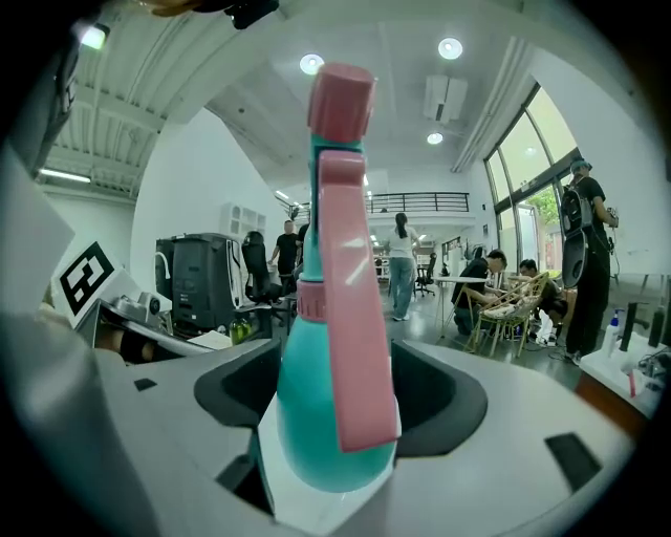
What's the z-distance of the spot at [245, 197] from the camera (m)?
2.97 metres.
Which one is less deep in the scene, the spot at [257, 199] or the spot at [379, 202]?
The spot at [257, 199].
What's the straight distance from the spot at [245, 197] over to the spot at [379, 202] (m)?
4.77 metres.
